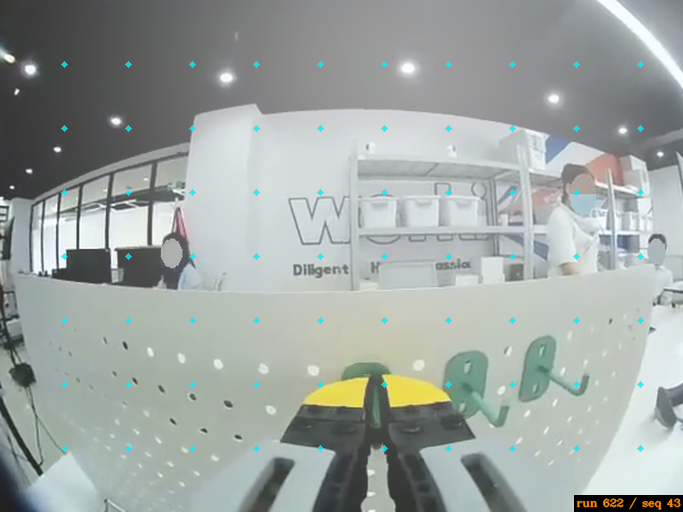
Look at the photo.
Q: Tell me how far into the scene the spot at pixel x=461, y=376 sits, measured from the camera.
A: 12 cm
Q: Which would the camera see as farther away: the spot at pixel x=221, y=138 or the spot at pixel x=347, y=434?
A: The spot at pixel x=221, y=138
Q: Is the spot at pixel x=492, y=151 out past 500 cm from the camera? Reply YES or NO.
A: NO
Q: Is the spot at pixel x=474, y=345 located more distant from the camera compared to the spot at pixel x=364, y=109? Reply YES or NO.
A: NO
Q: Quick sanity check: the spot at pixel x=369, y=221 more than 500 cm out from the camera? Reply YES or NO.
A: NO
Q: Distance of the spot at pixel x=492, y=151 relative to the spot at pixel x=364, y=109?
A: 149 cm
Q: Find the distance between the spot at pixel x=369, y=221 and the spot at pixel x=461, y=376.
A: 191 cm
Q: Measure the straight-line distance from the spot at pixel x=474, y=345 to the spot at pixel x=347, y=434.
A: 8 cm
